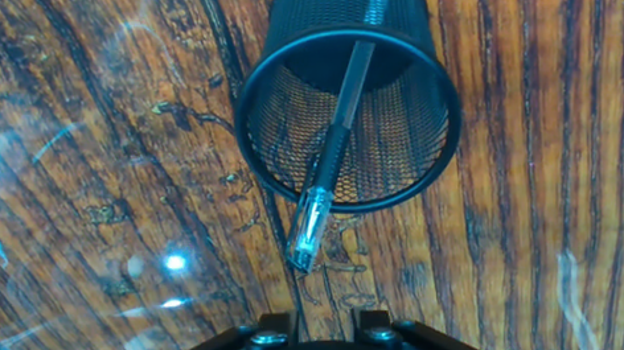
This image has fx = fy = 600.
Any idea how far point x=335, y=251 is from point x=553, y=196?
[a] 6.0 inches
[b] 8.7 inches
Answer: a
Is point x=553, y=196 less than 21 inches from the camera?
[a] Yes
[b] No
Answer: a
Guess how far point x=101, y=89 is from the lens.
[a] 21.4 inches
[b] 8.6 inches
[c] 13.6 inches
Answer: c
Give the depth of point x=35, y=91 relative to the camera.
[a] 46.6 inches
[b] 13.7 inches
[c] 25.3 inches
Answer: b
